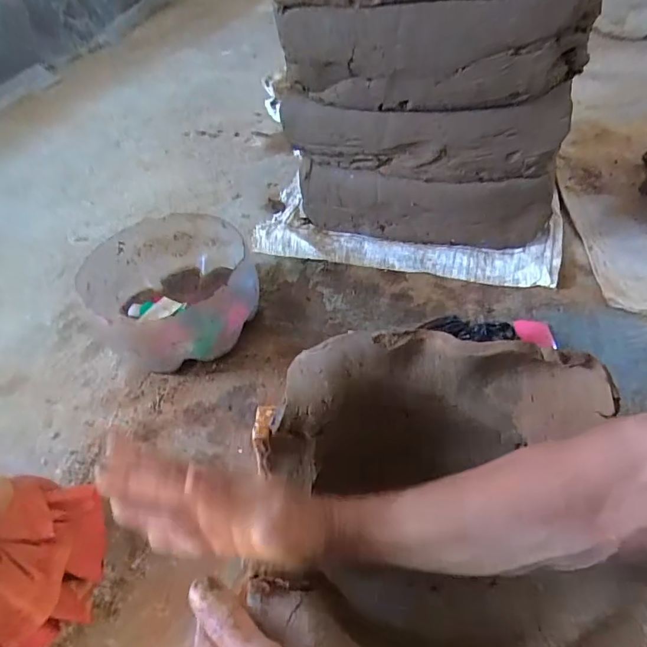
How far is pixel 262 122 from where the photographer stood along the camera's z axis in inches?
51.97

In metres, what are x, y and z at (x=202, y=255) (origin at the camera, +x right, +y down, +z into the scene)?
(-0.205, -0.116, 0.779)

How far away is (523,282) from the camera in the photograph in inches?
28.30

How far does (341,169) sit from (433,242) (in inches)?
7.81

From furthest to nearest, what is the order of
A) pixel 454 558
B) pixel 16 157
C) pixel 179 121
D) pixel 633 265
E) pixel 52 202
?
pixel 179 121, pixel 16 157, pixel 52 202, pixel 633 265, pixel 454 558

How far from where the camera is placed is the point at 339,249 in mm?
816

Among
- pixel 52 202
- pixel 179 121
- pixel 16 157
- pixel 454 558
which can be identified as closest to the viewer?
pixel 454 558

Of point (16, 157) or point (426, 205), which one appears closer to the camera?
point (426, 205)

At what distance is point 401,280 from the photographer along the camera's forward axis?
2.483 ft

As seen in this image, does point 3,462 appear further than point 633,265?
No

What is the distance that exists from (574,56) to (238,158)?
2.557ft

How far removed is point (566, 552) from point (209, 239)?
638 mm

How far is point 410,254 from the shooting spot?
0.782 meters

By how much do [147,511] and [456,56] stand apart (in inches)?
23.01

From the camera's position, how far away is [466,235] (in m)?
0.753

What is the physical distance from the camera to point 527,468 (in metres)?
0.334

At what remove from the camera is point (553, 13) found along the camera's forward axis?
519 mm

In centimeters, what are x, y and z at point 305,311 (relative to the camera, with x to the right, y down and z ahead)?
(-2.9, -1.8, 73.6)

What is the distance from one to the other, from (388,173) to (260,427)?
473 millimetres

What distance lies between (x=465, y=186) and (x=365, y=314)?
0.241 meters

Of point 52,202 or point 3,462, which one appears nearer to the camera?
point 3,462

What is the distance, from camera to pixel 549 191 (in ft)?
2.256

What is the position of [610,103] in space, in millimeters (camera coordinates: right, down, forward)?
(790, -606, 1263)
